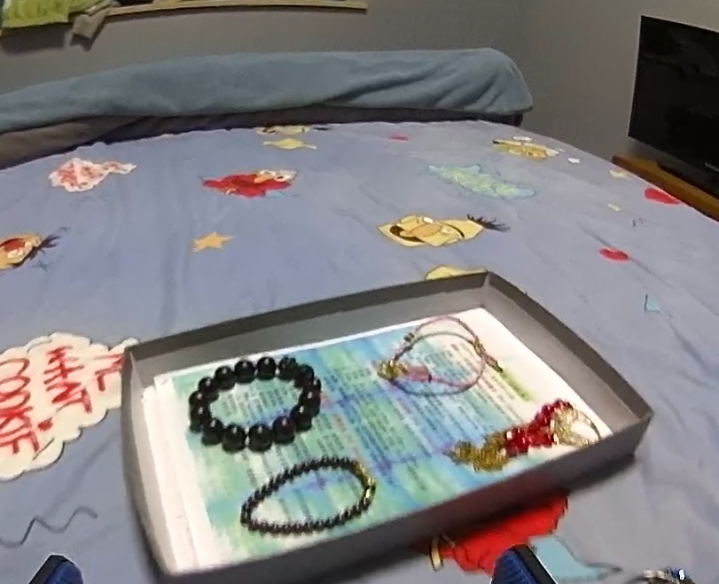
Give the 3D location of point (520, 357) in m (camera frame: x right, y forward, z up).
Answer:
(0.123, 0.400, -0.046)

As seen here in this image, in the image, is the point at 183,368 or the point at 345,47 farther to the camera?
the point at 345,47

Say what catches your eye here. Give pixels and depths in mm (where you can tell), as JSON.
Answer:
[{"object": "grey tray", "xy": [158, 525], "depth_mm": 235}, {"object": "large black bead bracelet", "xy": [255, 403]}, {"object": "small dark bead bracelet", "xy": [308, 508]}, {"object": "pink cord bracelet", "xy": [437, 354]}, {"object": "rolled blue blanket", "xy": [202, 82], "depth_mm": 1068}]

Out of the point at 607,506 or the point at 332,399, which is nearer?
the point at 607,506

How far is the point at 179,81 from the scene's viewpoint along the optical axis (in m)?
1.050

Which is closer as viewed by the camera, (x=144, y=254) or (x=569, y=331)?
(x=569, y=331)

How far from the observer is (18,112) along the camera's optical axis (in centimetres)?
90.2

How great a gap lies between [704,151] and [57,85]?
1709 mm

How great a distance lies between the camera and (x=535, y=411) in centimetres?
34.8

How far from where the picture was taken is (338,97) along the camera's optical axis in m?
1.153

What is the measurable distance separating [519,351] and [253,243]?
303 millimetres

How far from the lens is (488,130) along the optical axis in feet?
3.876

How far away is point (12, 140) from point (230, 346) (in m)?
0.847

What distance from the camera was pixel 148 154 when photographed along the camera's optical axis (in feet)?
2.955

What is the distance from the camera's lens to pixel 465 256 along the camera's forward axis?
0.569 metres

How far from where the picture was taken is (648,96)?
1.556 metres

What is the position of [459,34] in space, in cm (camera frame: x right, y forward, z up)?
(50.1, 239.4, 125.4)

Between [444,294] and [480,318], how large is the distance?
0.037 meters
